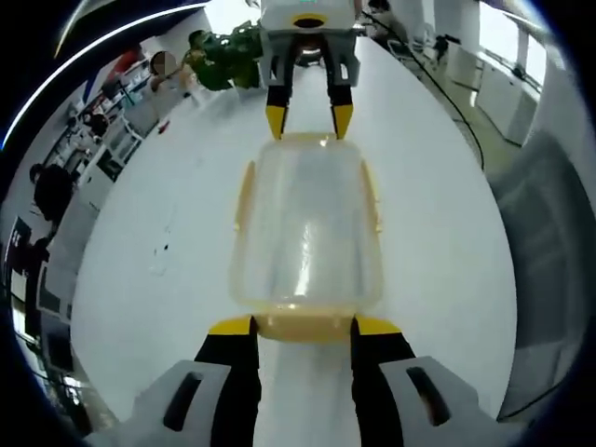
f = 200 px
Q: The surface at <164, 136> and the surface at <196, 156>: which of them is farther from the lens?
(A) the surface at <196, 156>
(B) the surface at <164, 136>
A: B
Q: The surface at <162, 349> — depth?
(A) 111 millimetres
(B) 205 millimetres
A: B
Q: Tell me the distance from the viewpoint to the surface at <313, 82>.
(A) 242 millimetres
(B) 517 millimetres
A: B
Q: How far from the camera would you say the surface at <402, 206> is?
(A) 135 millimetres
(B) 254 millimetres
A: B
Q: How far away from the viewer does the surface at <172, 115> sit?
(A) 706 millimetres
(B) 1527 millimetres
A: A
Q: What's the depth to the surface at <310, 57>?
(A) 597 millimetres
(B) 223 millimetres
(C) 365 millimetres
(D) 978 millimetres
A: A
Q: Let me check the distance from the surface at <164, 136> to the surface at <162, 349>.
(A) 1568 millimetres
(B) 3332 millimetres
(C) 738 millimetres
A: C
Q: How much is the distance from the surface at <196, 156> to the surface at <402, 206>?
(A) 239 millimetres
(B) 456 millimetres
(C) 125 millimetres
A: B
